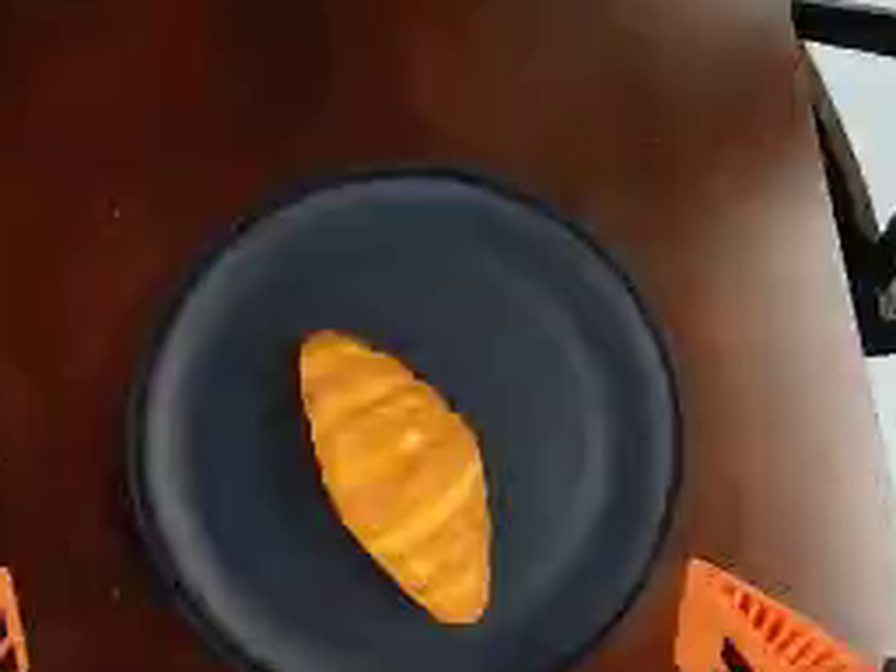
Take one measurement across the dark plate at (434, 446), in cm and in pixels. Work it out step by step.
Physical size ~ 25.6 cm
Edge pixels: (131, 446), (677, 446)
Apparent size = 677 - 131 = 546 px
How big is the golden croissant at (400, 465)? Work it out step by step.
Physical size ~ 12.3 cm
Edge pixels: (372, 352), (438, 617)
Apparent size = sqrt((438 - 372)**2 + (617 - 352)**2) = 273 px
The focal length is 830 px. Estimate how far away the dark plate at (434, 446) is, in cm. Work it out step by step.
Distance = focal length * physical size / apparent size = 830 * 25.6 / 546 = 38.9 cm
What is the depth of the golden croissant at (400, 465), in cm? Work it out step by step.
Distance = focal length * physical size / apparent size = 830 * 12.3 / 273 = 37.4 cm
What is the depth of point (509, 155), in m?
0.406
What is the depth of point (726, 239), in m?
0.413
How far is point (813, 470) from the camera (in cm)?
41.6
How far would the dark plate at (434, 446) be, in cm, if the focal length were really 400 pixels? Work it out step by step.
Distance = focal length * physical size / apparent size = 400 * 25.6 / 546 = 18.8 cm
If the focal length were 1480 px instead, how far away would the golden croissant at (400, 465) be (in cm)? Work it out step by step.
Distance = focal length * physical size / apparent size = 1480 * 12.3 / 273 = 66.7 cm
